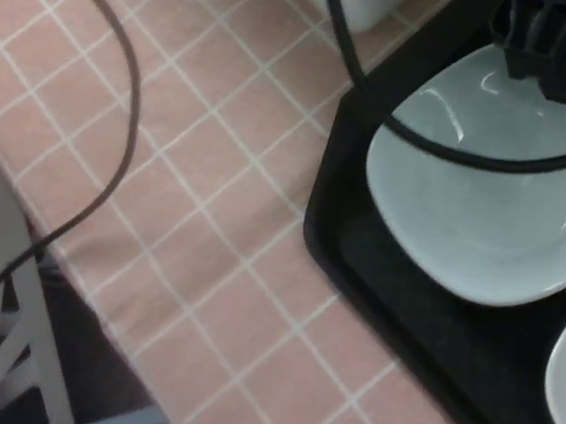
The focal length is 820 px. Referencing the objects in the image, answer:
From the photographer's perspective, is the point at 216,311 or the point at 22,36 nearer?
the point at 216,311

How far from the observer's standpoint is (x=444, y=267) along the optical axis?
0.404 m

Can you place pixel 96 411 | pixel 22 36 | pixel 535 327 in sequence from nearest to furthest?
pixel 535 327 → pixel 22 36 → pixel 96 411

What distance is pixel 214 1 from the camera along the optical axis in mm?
530

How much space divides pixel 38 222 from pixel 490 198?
0.273 m

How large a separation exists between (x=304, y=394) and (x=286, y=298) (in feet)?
0.171

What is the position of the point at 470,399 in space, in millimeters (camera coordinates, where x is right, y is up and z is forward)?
(90, -91, 391)

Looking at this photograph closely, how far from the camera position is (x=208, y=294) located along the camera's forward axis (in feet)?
1.519

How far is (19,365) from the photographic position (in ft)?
2.084

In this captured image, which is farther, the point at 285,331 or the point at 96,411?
the point at 96,411

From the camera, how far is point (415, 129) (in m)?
0.422

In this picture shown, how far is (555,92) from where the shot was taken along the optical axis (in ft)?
1.172

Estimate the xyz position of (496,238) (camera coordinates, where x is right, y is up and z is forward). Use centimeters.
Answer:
(10.8, -1.4, 40.9)

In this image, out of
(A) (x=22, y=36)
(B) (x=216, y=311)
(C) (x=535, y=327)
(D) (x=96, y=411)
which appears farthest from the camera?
(D) (x=96, y=411)

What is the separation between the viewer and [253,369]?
43.9cm

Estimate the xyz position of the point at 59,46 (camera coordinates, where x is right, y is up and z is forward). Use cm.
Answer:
(-14.3, 10.8, 56.2)

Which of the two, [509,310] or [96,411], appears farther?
[96,411]

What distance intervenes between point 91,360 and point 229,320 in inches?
10.93

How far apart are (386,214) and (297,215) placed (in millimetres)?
66

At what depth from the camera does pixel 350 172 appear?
43.9cm

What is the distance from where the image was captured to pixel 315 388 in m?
0.423

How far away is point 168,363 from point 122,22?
0.746 ft
